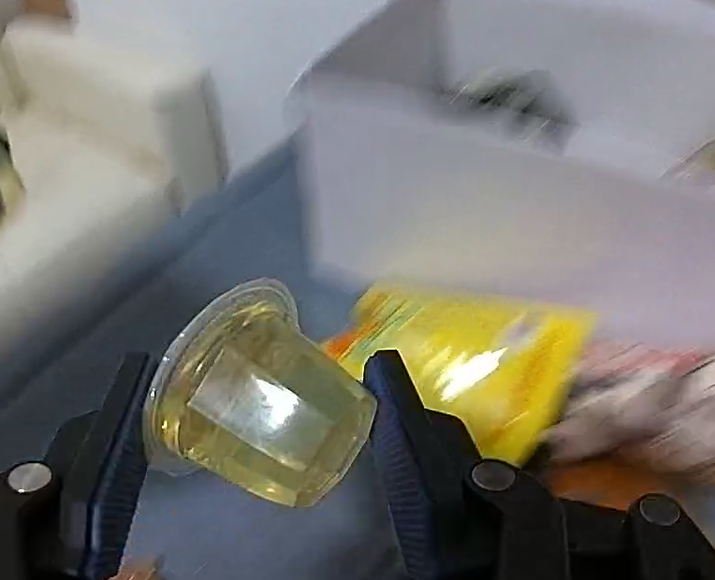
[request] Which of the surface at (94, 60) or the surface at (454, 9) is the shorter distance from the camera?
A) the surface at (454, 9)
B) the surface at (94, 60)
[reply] A)
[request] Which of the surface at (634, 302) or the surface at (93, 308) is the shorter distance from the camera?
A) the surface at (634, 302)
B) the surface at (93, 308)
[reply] A)
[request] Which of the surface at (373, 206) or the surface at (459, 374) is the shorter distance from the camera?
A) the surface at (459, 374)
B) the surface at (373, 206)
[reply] A)
